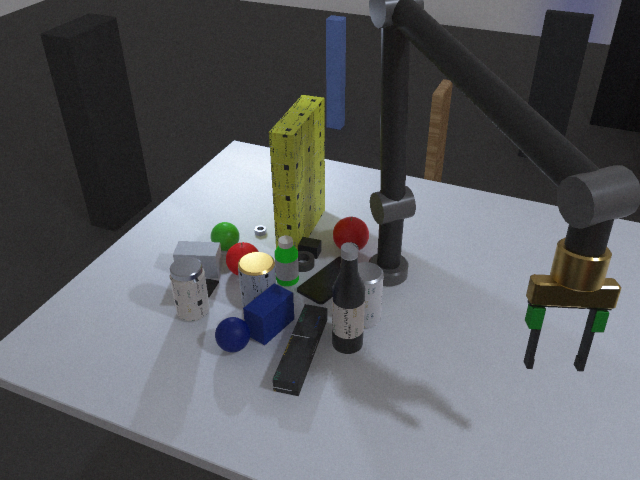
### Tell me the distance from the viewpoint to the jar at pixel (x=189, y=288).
That's 1.24 metres.

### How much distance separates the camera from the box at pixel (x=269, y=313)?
Estimated at 1.21 metres.

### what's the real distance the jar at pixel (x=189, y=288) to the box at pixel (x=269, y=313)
Roughly 0.17 metres.

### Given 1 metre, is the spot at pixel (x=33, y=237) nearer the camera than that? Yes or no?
no

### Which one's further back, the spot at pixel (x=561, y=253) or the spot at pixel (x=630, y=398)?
The spot at pixel (x=630, y=398), it's more distant.

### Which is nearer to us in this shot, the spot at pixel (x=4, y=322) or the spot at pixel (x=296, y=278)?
Looks like the spot at pixel (x=296, y=278).

